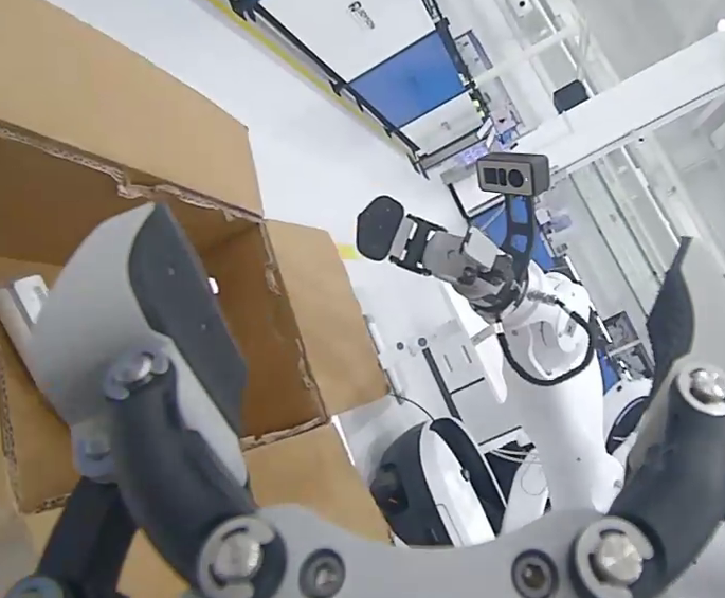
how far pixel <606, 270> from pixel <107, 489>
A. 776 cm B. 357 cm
A
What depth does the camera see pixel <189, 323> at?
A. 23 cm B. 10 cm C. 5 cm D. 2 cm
B
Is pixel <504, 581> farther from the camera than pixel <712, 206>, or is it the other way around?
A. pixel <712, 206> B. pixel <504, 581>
A
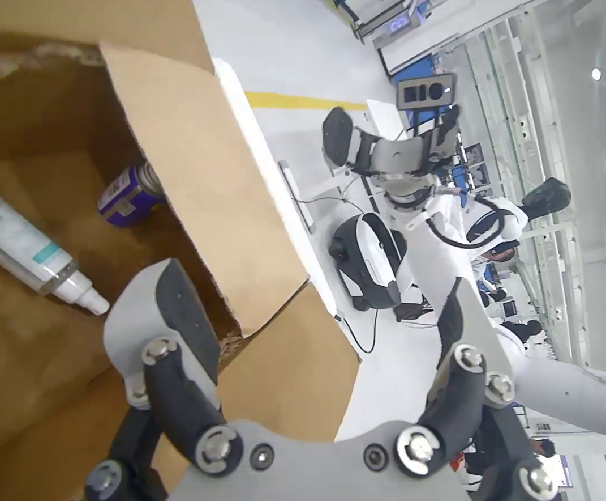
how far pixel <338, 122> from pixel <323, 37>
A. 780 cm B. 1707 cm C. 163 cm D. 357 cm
D
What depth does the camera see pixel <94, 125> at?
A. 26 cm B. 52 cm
A
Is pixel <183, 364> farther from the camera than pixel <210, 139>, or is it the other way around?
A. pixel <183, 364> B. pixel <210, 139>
B
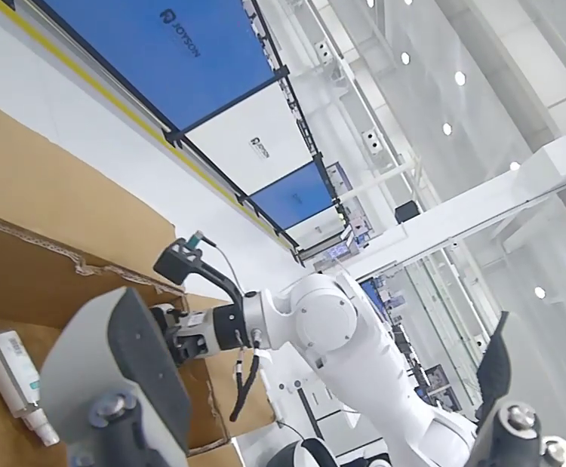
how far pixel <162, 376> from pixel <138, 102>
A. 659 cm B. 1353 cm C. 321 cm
C
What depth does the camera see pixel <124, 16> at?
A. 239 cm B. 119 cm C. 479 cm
A
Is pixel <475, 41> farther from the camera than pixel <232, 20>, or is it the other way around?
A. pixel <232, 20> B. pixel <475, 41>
B
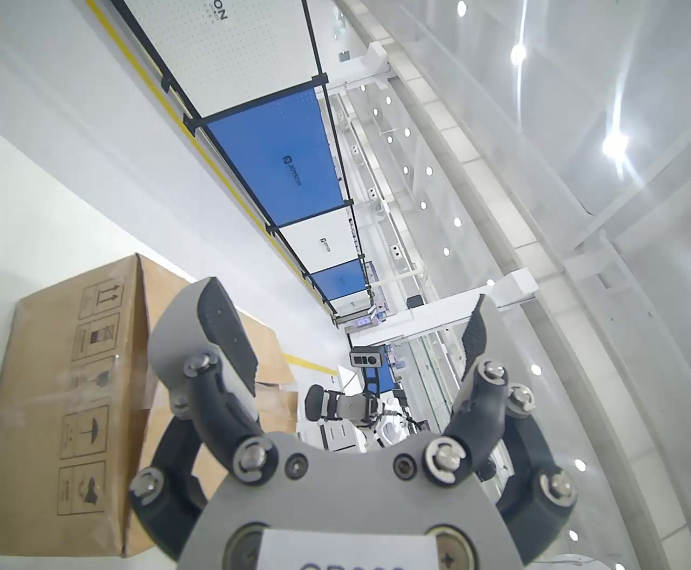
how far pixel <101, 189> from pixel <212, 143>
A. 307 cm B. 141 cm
B
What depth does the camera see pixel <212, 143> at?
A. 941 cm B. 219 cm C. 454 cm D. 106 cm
B
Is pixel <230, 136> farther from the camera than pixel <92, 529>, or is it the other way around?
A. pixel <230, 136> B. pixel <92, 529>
A
